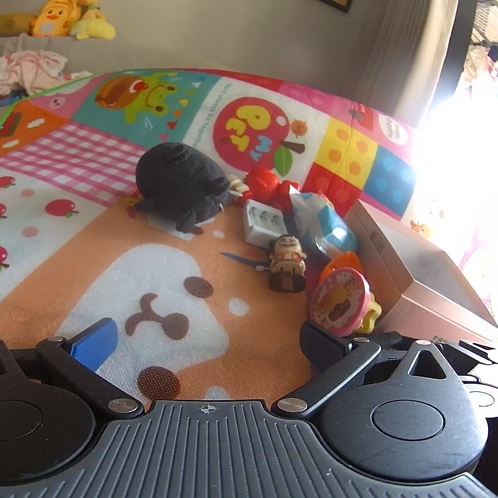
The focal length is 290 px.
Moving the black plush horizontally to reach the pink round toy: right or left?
right
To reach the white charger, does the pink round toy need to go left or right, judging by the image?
left
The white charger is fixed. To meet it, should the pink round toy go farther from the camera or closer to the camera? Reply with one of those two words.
farther
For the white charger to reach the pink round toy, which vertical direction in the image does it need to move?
down
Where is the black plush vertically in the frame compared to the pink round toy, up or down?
up
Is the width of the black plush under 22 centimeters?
yep
